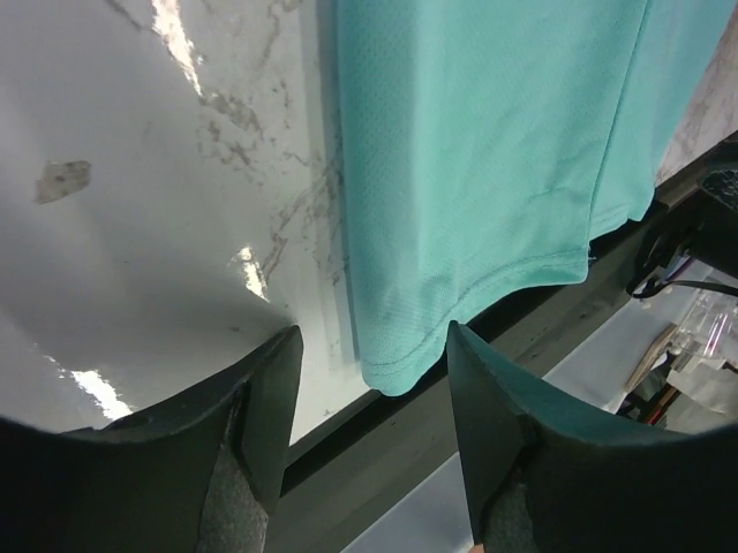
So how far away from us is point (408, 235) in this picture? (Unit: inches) ~5.5in
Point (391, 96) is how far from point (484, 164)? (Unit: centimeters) ~6.4cm
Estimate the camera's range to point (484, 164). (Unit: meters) ~0.163m
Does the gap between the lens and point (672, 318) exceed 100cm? no
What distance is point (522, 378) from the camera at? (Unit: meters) ~0.098m
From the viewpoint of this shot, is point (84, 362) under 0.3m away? yes
